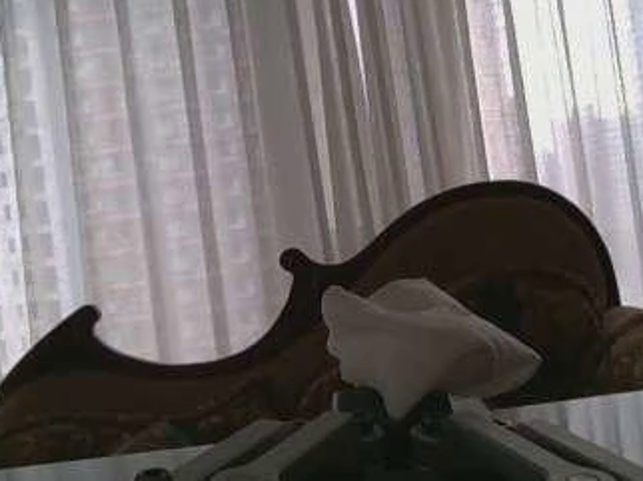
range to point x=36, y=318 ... 9 feet.
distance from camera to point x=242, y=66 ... 9 feet.
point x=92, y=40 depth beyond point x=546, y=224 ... 2 feet.
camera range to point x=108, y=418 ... 6 feet.
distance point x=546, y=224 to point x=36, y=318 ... 6 feet.
